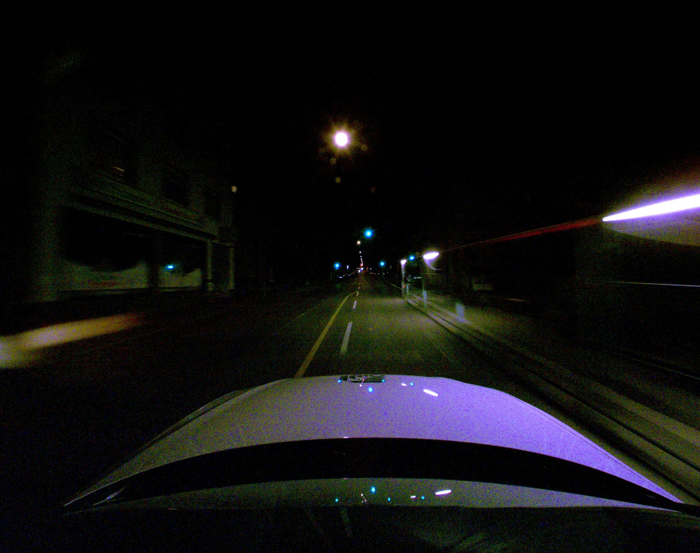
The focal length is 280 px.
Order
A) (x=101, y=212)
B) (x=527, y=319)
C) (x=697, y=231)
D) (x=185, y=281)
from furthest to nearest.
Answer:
1. (x=697, y=231)
2. (x=185, y=281)
3. (x=101, y=212)
4. (x=527, y=319)

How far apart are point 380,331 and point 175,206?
10.8 meters

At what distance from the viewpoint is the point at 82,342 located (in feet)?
22.9

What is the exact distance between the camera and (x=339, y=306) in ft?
39.5

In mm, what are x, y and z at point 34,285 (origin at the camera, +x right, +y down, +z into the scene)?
(-7823, 228, 7214)

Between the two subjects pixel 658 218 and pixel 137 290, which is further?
pixel 658 218

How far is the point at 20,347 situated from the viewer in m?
6.71

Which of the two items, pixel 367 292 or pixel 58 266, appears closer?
pixel 58 266

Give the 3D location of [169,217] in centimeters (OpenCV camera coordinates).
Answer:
(-760, -245, 1203)

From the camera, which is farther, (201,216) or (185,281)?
(201,216)

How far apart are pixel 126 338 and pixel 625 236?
23.8 m

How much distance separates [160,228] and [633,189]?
3198 centimetres

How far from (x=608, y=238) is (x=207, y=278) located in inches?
902

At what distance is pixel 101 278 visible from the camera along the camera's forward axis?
9.07m

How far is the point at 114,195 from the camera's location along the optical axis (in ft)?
30.3

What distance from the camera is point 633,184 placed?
67.2 ft

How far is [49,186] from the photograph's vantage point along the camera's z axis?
24.6 ft

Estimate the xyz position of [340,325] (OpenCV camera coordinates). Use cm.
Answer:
(-23, 135, 780)

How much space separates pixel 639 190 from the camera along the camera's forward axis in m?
21.2

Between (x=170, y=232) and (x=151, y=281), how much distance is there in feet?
7.40

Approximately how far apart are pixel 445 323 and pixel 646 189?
2616cm

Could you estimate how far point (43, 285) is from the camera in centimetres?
734

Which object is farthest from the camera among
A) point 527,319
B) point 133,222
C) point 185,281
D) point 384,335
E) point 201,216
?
point 201,216
